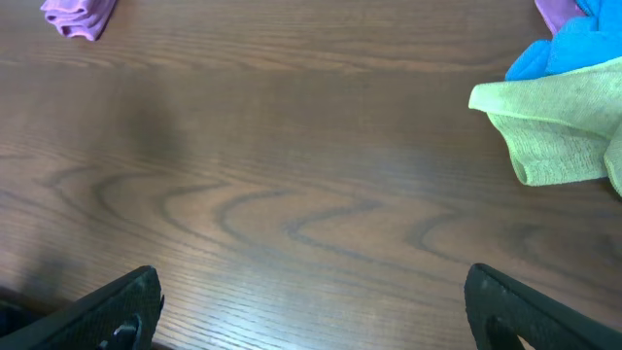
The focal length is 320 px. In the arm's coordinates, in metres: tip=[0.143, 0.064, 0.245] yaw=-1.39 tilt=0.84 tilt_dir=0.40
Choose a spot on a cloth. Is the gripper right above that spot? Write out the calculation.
Cloth: at (556, 112)
Spot straight below the gripper: (366, 297)
Error right in the picture ≈ 0.209 m
Error up in the picture ≈ 0.182 m
Picture right, in the arm's axes = (cos(yaw), sin(yaw)) = (cos(-1.39), sin(-1.39)) = (0.180, -0.984)
Picture up, in the arm's axes = (-sin(yaw), cos(yaw)) = (0.984, 0.180)
Move = error right × picture right + error up × picture up = 0.209 × (0.180, -0.984) + 0.182 × (0.984, 0.180) = (0.217, -0.173) m
New position = tip + move = (0.143, 0.064) + (0.217, -0.173) = (0.360, -0.109) m
Length of the move = √(0.217² + (-0.173)²) = 0.278 m
Lined up (within 0.02 m)? 0.278 ≥ 0.02, so no
